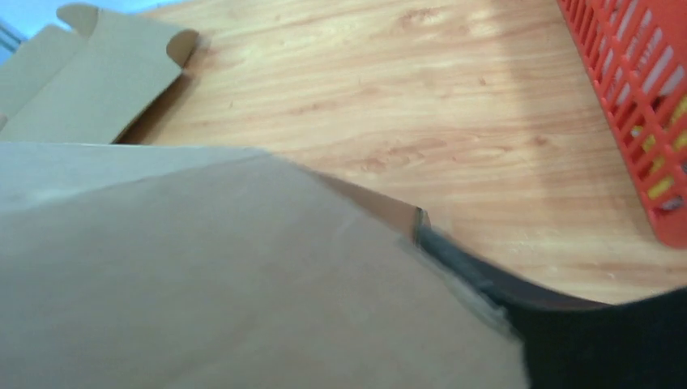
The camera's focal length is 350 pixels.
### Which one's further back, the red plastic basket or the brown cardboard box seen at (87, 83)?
brown cardboard box

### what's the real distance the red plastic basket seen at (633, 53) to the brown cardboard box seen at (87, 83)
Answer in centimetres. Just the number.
66.3

